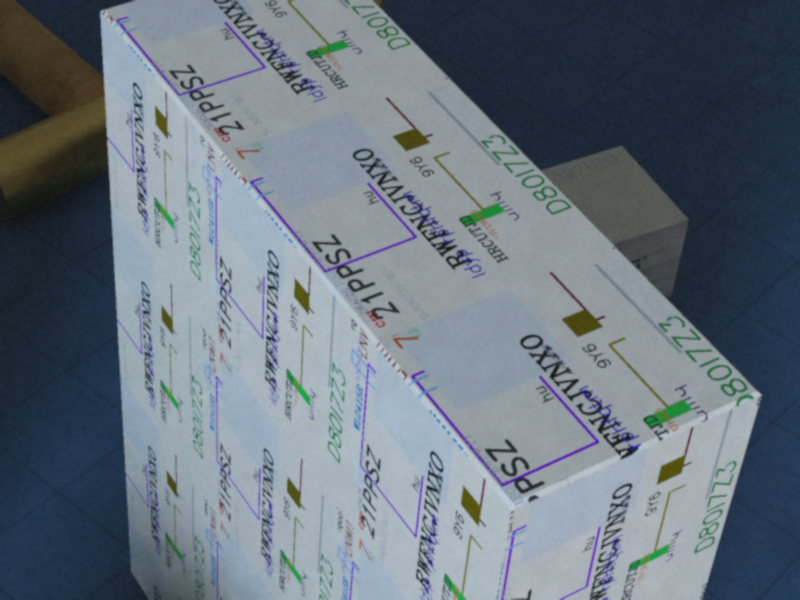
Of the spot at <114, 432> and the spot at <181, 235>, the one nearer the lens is the spot at <181, 235>.
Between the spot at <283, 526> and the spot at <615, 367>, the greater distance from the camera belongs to the spot at <283, 526>.
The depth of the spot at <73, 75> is 71.4 centimeters.
